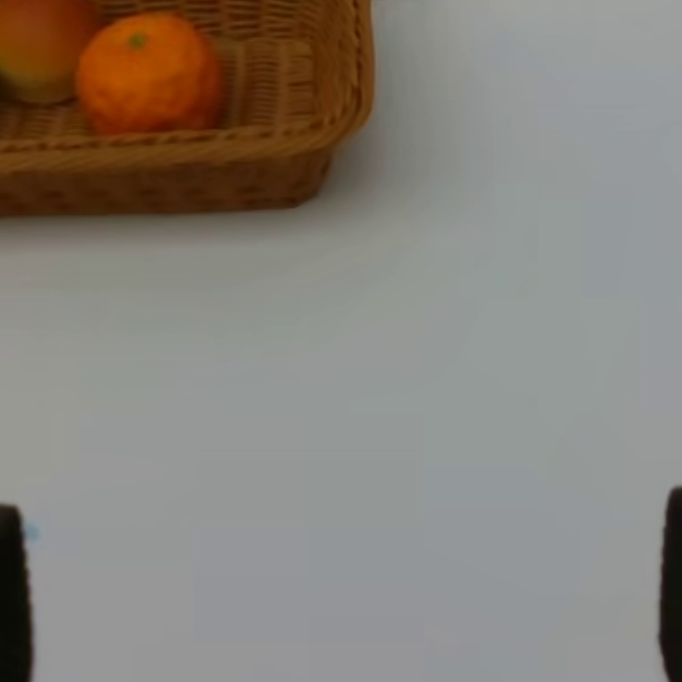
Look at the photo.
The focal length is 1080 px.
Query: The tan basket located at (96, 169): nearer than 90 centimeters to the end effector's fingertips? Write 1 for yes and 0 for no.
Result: 1
